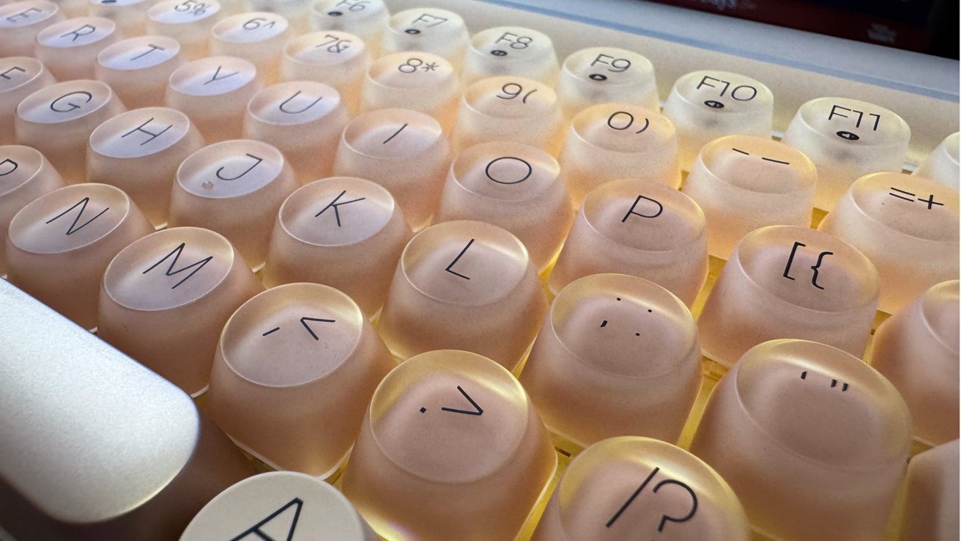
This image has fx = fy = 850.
Q1. How far off is the translucent keyboard key @ (641, 497) from whoever took this picture in metres? Roughly is fine. Answer in a sentence.
A1. I'd say 0.06 m.

Q2. What's the distance to the keyboard keycap @ (296, 372) from the camera position in metres? Roughly is fine. Tell me briefly.
A2. Maybe 0.07 m.

Q3. Before the grasp: does the keyboard keycap @ (296, 372) fit within a 0.04 m grip aperture? True or false?
A3. true

Q4. In the actual world, the keyboard keycap @ (296, 372) is how far from the translucent keyboard key @ (641, 497) in metres? Roughly is fine. Answer in a sentence.
A4. They're about 0.03 m apart.

